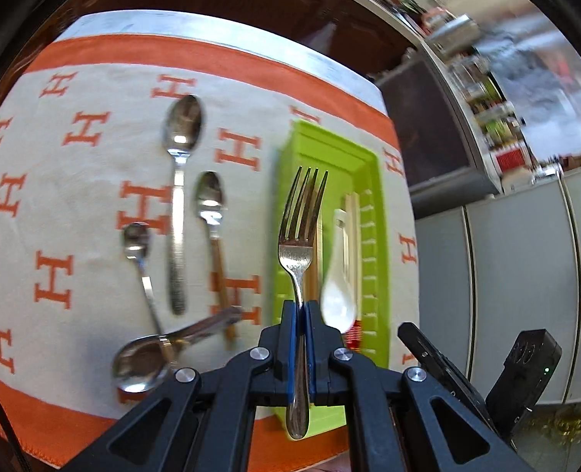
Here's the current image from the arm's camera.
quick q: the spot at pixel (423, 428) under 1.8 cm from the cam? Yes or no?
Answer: no
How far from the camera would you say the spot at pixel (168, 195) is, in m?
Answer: 0.185 m
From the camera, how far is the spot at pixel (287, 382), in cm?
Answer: 6.9 cm
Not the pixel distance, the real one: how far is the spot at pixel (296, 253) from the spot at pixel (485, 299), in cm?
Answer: 62.1 cm
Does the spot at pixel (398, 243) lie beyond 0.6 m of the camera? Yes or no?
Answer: no
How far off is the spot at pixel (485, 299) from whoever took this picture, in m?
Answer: 0.448 m
